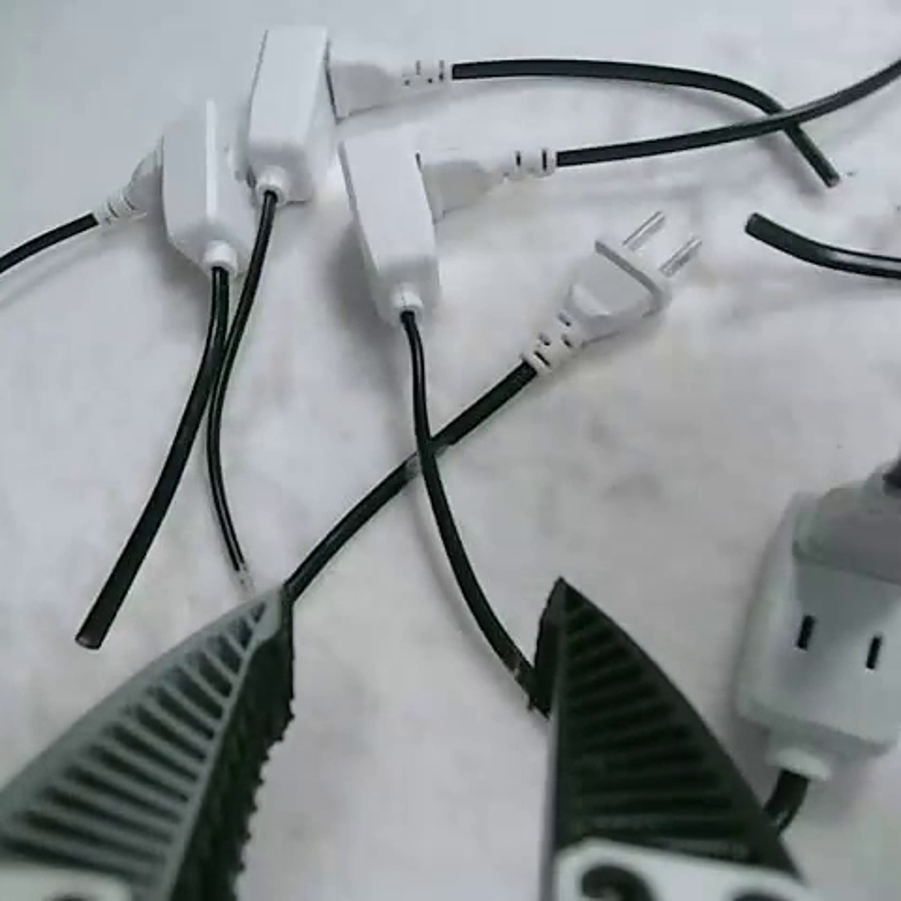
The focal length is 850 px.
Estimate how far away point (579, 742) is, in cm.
9.5
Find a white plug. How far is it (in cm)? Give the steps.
Location: (389, 205)
Endpoints: (357, 234), (430, 217)
Size in pixels = √((430 - 357)² + (234 - 217)²) = 75 px
Actual size ≈ 2.0 cm
Depth = focal length × actual size / size in pixels = 850 × 2.0 / 75 = 22.7 cm
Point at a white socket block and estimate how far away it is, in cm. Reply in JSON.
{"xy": [290, 132], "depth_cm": 24.9}
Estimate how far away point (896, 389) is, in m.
0.195
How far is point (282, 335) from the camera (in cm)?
25.5
